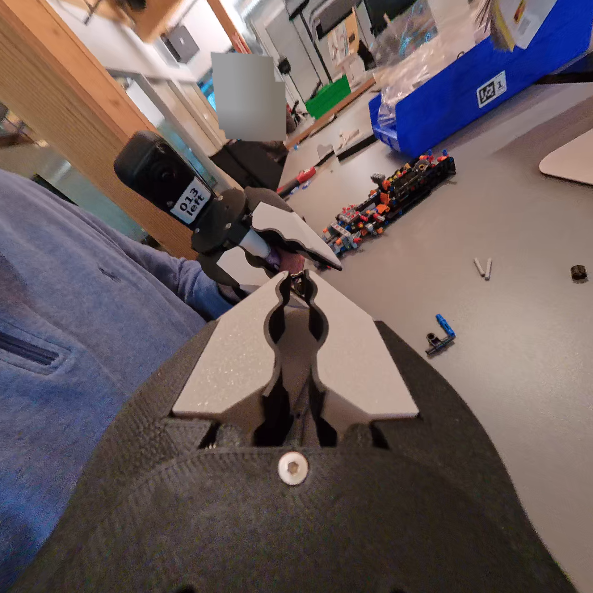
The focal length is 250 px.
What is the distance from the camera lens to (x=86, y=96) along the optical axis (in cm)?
55.5

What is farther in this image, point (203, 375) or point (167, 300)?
point (167, 300)

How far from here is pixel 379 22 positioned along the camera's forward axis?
147.2cm

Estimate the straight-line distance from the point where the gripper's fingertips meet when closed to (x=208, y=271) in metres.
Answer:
0.111

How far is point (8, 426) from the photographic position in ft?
0.568

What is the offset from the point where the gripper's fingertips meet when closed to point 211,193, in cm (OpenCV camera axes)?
(-8.6, -8.8, 9.6)

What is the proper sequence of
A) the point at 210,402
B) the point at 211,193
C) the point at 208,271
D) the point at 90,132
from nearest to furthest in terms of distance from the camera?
1. the point at 210,402
2. the point at 208,271
3. the point at 211,193
4. the point at 90,132

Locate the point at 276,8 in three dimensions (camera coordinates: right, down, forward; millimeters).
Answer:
(-377, -5372, 4635)

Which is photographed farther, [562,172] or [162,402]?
[562,172]

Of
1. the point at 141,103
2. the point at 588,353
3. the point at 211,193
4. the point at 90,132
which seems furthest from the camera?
the point at 141,103

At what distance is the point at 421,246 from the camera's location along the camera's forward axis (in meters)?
0.303

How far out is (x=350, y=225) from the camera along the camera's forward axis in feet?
1.275

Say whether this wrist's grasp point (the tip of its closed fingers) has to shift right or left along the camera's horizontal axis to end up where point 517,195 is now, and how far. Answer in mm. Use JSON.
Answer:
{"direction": "right", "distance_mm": 238}

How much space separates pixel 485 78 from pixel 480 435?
565mm

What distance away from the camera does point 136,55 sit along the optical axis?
3.594 meters

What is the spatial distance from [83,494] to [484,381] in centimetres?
21.4

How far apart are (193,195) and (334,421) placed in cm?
23.2

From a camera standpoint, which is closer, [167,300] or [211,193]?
[211,193]

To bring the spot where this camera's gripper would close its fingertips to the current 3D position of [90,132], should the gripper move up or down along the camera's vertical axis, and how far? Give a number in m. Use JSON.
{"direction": "up", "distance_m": 0.374}

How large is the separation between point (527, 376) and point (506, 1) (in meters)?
0.381

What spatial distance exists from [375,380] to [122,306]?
1.003 ft

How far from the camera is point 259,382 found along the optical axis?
0.071m

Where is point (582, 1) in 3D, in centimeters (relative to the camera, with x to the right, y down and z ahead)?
(39.1, -40.3, 34.0)

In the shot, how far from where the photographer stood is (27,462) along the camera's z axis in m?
0.170

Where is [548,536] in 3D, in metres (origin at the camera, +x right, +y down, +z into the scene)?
(0.119, 0.114, 0.118)

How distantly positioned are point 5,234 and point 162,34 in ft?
21.174

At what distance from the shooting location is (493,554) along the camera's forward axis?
1.56 inches
